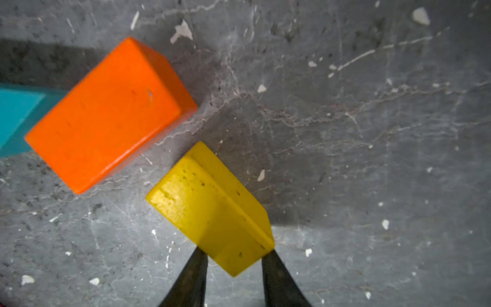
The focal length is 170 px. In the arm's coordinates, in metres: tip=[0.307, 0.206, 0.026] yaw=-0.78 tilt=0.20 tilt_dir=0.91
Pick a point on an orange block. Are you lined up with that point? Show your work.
Orange block: at (130, 101)
Spot straight below the gripper: (238, 252)
Offset right in the image ≈ -0.038 m
Offset up in the image ≈ 0.074 m
Image right, in the arm's axes = (cos(yaw), sin(yaw)) = (cos(-0.78), sin(-0.78)) = (0.711, -0.703)
Image up, in the arm's axes = (-sin(yaw), cos(yaw)) = (0.703, 0.711)
Move = offset right · image right + offset up · image up = -0.038 · (0.711, -0.703) + 0.074 · (0.703, 0.711) = (0.025, 0.079) m
Target = tip + move = (0.307, 0.206) + (0.025, 0.079) = (0.332, 0.285) m
Length of the move = √(0.025² + 0.079²) = 0.083 m
Lined up (within 0.02 m)? 0.083 ≥ 0.02, so no
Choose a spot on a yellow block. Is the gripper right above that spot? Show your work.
Yellow block: at (200, 196)
Spot straight below the gripper: (238, 252)
Offset right in the image ≈ -0.016 m
Offset up in the image ≈ 0.038 m
Image right, in the arm's axes = (cos(yaw), sin(yaw)) = (cos(-0.78), sin(-0.78)) = (0.711, -0.703)
Image up, in the arm's axes = (-sin(yaw), cos(yaw)) = (0.703, 0.711)
Move = offset right · image right + offset up · image up = -0.016 · (0.711, -0.703) + 0.038 · (0.703, 0.711) = (0.015, 0.038) m
Target = tip + move = (0.307, 0.206) + (0.015, 0.038) = (0.322, 0.244) m
Length of the move = √(0.015² + 0.038²) = 0.041 m
Lined up (within 0.02 m)? 0.041 ≥ 0.02, so no
